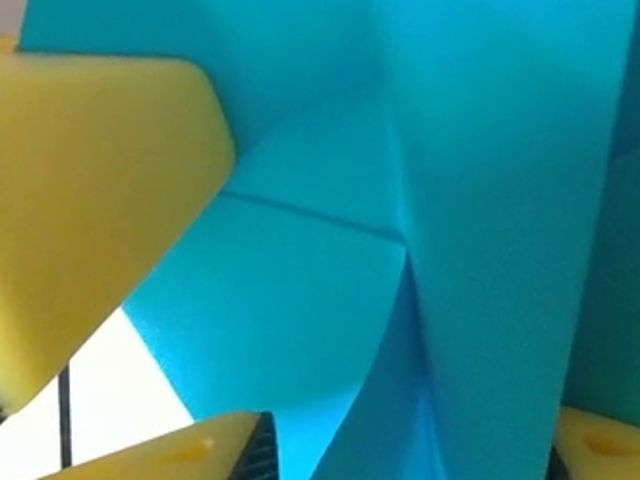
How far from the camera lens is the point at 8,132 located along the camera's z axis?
75 millimetres

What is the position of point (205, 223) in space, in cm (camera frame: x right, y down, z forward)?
(-1.6, -0.2, 10.8)

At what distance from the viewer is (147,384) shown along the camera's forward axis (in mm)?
149

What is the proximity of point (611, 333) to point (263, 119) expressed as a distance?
4.9cm

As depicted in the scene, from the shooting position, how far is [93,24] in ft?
0.31

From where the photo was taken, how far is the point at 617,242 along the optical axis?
76mm

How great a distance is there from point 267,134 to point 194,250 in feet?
0.07

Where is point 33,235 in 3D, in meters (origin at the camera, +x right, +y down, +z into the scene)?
(-0.028, -0.001, 0.077)

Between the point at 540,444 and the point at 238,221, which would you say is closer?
the point at 540,444

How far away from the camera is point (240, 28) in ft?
0.31

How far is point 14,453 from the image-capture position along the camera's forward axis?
7.40 inches

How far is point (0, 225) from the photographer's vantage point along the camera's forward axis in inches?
2.94

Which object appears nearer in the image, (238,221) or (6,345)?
(6,345)

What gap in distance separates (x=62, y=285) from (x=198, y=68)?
3.2cm

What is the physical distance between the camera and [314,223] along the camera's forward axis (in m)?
0.10

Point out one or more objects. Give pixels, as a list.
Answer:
- paper (494, 80)

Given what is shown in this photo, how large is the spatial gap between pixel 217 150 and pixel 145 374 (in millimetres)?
67
